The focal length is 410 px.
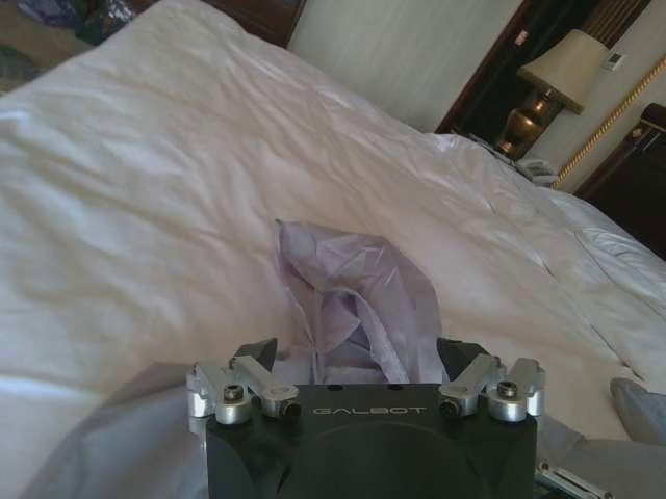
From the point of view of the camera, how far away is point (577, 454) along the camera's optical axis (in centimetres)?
47.0

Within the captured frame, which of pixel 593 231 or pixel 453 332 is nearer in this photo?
pixel 453 332

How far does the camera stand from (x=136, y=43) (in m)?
0.768

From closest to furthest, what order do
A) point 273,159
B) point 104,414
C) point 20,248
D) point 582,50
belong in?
1. point 104,414
2. point 20,248
3. point 273,159
4. point 582,50

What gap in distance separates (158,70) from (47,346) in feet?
1.981

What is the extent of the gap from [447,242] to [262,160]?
0.379m

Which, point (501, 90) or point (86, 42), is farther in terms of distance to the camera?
point (501, 90)

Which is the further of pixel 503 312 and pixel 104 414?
pixel 503 312

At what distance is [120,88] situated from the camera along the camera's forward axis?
0.579 metres

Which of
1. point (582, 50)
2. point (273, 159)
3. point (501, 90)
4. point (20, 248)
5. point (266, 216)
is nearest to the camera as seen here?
point (20, 248)

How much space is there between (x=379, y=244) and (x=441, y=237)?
35.3cm

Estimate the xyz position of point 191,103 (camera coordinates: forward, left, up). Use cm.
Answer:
(66.4, 23.3, 24.7)

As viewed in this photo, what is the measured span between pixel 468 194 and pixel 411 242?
56.2 cm

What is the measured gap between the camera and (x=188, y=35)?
993mm

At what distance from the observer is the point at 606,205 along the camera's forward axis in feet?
6.736

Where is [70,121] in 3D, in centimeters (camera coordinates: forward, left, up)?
(46.7, 30.4, 15.4)

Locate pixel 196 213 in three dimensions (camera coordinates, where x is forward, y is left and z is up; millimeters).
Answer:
(455, 154, 46)

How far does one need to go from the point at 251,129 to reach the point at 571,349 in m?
0.660

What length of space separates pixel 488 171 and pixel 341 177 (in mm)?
872

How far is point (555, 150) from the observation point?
249.6 centimetres

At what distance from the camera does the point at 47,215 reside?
0.336 m

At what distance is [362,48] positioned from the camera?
330.3cm

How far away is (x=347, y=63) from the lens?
3357 mm
